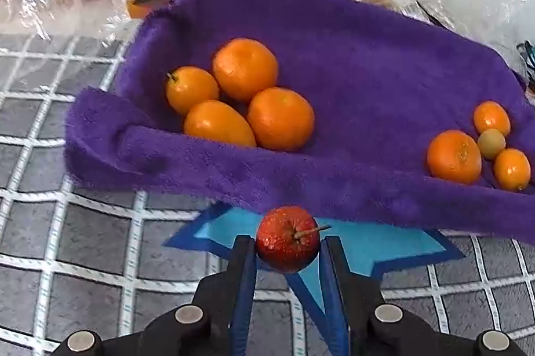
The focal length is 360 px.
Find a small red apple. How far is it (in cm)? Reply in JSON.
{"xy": [287, 233], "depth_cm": 11.2}
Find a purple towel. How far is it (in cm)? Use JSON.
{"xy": [384, 79], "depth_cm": 29.5}
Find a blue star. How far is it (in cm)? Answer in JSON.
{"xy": [377, 249], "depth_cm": 19.6}
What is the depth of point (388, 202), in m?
0.193
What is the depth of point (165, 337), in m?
0.068
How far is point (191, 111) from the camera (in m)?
0.190
